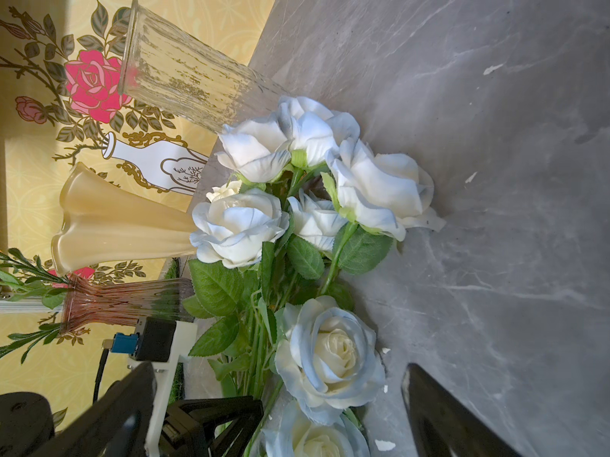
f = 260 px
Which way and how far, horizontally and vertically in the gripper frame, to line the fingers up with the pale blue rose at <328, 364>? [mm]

It's 38 millimetres right and 75 millimetres down in the gripper's frame.

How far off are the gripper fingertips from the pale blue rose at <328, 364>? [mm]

The gap is 105 millimetres.

